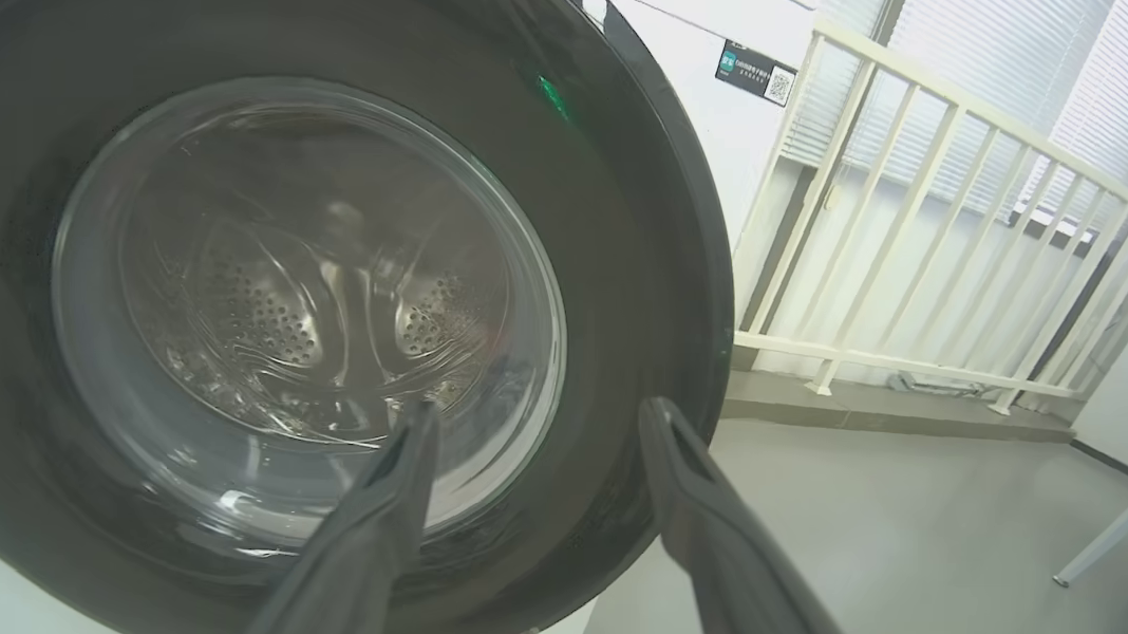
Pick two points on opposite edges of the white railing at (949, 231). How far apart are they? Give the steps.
Real size ≈ 94.6 cm
Opposite edges: (884, 369), (1005, 115)
Size in the image = sqrt((1005 - 884)^2 + (369 - 115)^2) = 281 px
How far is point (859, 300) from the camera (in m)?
1.847
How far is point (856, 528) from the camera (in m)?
1.248
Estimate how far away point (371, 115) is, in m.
0.297
